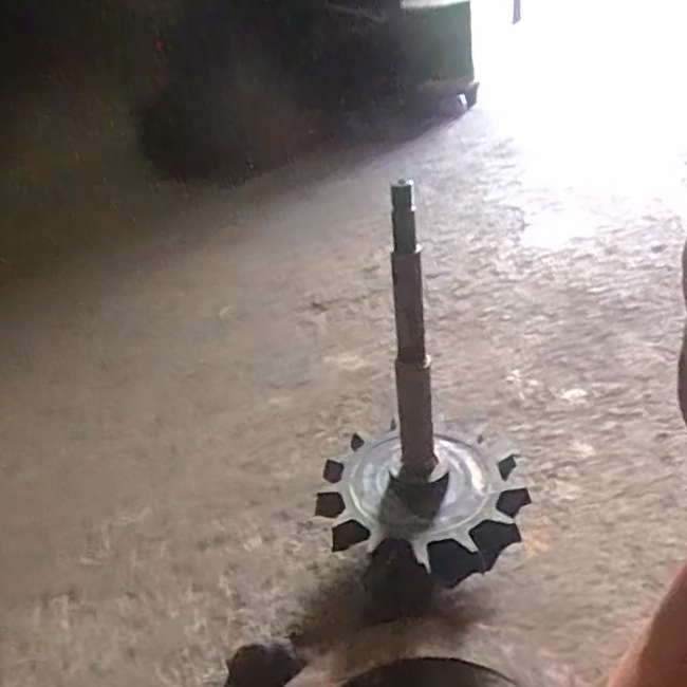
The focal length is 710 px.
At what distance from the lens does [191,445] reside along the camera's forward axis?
1.143m

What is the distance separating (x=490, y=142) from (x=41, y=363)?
146.3cm

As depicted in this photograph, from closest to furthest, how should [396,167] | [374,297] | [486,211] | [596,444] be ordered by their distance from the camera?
[596,444] < [374,297] < [486,211] < [396,167]

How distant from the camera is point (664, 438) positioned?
1016 mm

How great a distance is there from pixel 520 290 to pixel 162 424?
2.582 ft

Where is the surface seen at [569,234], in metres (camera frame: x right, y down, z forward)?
(0.530, -0.257, 1.676)

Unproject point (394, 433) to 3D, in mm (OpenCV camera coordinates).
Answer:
(68, 119, 940)

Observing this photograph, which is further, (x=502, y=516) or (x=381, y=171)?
(x=381, y=171)

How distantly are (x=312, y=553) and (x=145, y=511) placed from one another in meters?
0.263

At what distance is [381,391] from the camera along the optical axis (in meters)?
1.212

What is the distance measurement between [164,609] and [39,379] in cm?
58.5

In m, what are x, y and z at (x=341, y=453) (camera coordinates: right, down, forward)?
(-0.002, 0.171, 1.102)

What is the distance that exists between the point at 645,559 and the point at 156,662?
1.920 feet

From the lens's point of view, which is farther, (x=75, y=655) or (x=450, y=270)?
(x=450, y=270)

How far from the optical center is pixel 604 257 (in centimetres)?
150.8

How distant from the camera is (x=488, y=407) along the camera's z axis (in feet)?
3.686

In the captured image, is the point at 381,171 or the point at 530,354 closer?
the point at 530,354

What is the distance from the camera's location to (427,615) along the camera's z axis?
2.586 feet

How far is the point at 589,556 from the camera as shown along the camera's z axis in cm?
87.3

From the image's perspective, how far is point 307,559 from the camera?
92.6cm

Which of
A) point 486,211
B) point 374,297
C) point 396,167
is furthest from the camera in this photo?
point 396,167

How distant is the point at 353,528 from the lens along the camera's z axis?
0.830 meters

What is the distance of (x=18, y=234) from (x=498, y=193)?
1225mm
